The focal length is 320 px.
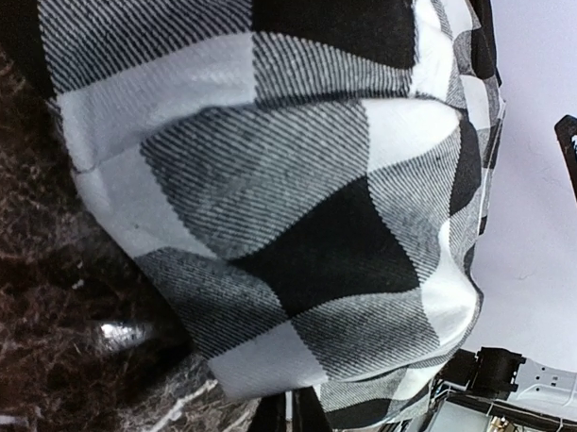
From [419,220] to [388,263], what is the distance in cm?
1.8

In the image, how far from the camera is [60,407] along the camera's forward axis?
6.2 cm

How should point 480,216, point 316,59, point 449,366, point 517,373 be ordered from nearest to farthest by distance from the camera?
point 316,59, point 480,216, point 517,373, point 449,366

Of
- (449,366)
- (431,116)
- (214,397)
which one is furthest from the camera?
(449,366)

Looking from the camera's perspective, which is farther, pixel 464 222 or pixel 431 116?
pixel 464 222

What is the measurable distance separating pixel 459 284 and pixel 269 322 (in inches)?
2.42

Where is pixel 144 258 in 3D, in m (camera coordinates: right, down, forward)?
(-0.034, 0.010, 0.071)

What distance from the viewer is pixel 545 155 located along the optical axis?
1.576 ft

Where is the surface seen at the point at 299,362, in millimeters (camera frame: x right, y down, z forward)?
(3, 38, 79)

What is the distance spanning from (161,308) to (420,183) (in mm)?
79

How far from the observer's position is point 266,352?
7.9 centimetres

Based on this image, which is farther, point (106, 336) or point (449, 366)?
point (449, 366)

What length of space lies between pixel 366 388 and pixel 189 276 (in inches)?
4.14

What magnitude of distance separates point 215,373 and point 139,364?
0.024m

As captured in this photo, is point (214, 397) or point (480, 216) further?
point (480, 216)

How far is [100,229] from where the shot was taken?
0.069 metres

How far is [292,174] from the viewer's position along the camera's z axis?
0.056 m

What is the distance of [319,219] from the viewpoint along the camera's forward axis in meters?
0.065

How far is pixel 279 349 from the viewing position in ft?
0.260

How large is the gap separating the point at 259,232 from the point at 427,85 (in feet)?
0.171

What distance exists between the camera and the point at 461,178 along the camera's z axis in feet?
0.319

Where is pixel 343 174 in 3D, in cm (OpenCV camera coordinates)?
(1.1, -0.8, 6.3)

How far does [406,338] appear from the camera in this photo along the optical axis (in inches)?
3.31
